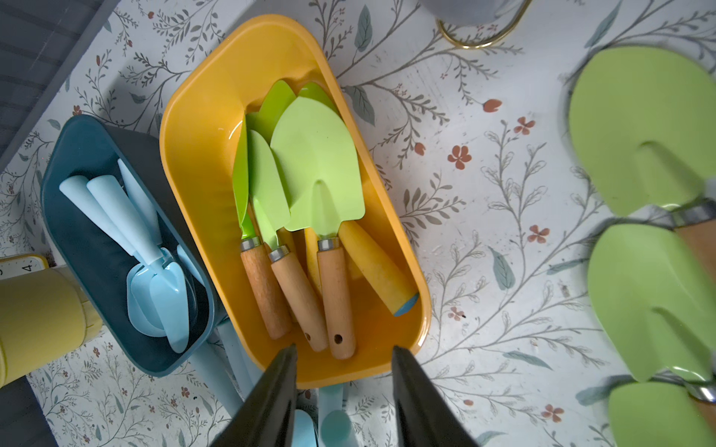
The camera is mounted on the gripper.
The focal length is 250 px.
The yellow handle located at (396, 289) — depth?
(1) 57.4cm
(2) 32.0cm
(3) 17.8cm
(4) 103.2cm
3
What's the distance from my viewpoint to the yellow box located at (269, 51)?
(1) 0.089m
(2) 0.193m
2
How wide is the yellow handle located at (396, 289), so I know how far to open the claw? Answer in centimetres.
2.3cm
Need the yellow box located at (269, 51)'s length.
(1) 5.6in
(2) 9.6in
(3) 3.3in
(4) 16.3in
2
